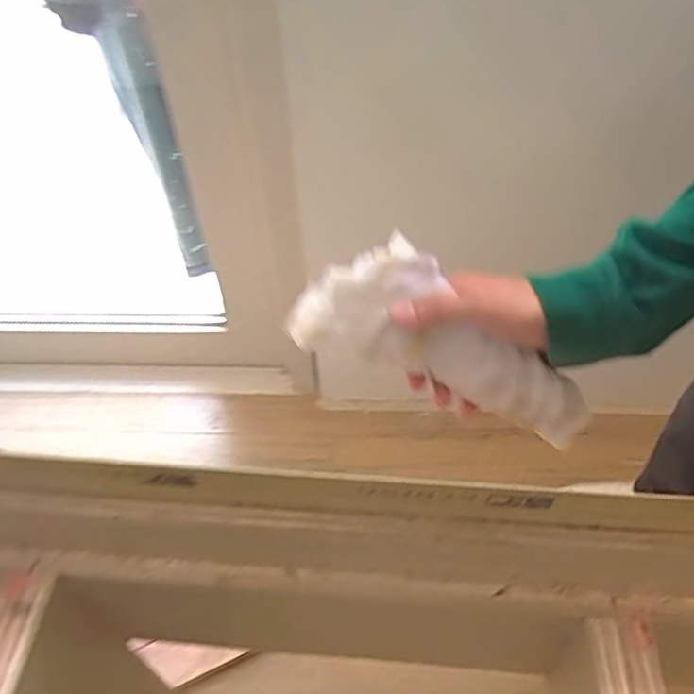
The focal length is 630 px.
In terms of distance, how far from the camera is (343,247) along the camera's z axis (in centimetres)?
104.4

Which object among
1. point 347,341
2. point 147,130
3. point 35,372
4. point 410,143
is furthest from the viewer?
point 35,372

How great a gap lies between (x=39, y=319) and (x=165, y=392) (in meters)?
0.231

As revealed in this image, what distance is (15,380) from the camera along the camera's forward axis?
105.0 cm

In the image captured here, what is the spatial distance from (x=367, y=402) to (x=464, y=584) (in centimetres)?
59.4

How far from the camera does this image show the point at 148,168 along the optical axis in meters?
0.910

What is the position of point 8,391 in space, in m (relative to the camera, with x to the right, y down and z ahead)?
(-0.555, 0.073, 1.037)

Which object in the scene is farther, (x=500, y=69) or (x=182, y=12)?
(x=500, y=69)

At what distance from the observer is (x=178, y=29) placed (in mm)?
712

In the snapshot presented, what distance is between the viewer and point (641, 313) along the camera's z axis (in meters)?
0.359

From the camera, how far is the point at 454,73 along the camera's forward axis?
0.890m

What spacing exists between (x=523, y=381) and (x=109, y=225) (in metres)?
0.836

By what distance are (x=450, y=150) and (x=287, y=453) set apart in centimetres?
54.0

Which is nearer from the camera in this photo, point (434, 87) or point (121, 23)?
point (121, 23)

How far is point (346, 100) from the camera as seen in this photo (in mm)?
821

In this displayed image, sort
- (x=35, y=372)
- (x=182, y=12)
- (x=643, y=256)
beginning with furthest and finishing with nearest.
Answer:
(x=35, y=372) > (x=182, y=12) > (x=643, y=256)

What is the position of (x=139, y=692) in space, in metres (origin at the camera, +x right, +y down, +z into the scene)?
(-0.240, 0.399, 0.734)

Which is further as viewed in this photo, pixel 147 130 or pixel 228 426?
pixel 228 426

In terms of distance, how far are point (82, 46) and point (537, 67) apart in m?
0.639

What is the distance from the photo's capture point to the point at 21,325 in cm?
101.4

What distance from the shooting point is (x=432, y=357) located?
1.301 feet

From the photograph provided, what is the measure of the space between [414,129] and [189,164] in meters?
0.332

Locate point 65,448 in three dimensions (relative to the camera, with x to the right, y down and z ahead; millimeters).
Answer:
(-438, 159, 986)
